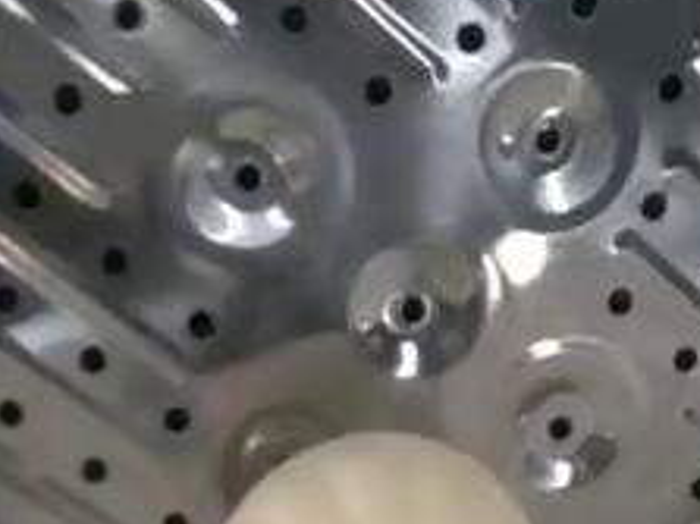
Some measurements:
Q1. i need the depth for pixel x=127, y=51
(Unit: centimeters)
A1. 23 centimeters, roughly.

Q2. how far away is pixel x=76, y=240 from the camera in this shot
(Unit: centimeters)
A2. Depth: 24 centimeters.

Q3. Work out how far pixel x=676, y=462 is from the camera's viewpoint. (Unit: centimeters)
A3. I'd say 26 centimeters.

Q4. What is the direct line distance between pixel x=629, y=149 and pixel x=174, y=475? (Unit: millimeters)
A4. Straight line: 134 millimeters.

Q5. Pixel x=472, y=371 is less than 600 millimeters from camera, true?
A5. yes

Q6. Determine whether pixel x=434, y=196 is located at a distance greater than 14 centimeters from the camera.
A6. yes

